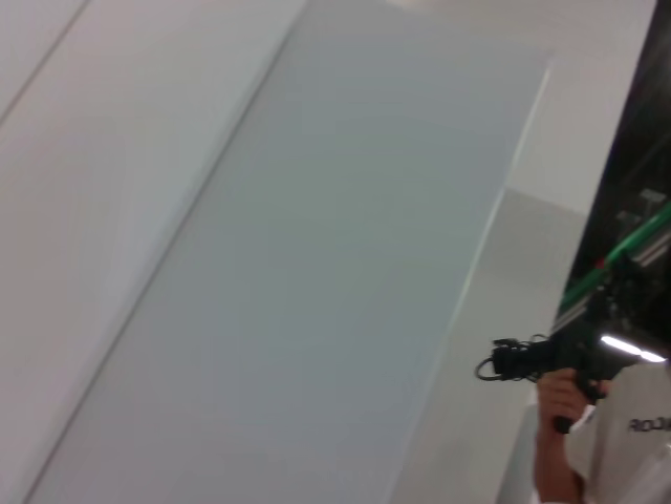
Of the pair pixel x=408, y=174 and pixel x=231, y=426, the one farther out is pixel x=408, y=174.
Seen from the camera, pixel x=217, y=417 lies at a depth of 781mm.
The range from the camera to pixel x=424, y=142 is 920mm.
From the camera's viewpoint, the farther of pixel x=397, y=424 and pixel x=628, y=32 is pixel x=628, y=32.
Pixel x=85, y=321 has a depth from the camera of 722mm.
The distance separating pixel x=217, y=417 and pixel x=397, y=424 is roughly 221mm.
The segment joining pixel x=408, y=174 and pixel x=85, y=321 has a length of 464mm.
